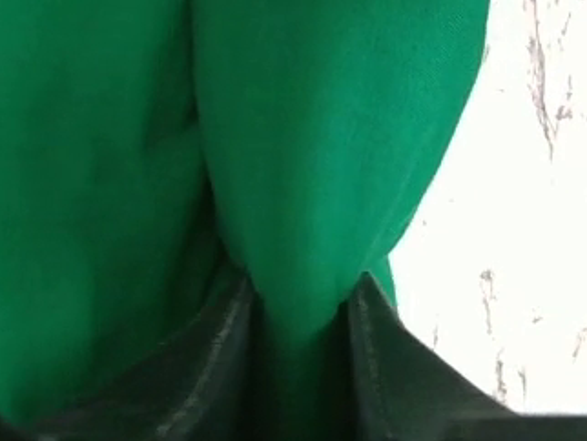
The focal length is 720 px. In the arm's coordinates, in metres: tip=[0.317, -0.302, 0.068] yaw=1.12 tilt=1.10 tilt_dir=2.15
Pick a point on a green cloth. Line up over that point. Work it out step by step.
Green cloth: pixel (90, 62)
Spot straight below the gripper: (198, 274)
Error right in the picture ≈ -0.030 m
Error up in the picture ≈ 0.048 m
Picture right, in the arm's axes = (cos(yaw), sin(yaw)) = (cos(1.12), sin(1.12)) = (0.436, 0.900)
Picture up, in the arm's axes = (-sin(yaw), cos(yaw)) = (-0.900, 0.436)
Move = error right · picture right + error up · picture up = -0.030 · (0.436, 0.900) + 0.048 · (-0.900, 0.436) = (-0.056, -0.006) m
Goal = tip + move = (0.317, -0.302) + (-0.056, -0.006) = (0.261, -0.308) m
Distance to move = √((-0.056)² + (-0.006)²) = 0.056 m
Lined up to begin with (within 0.02 m)? 0.056 ≥ 0.02, so no
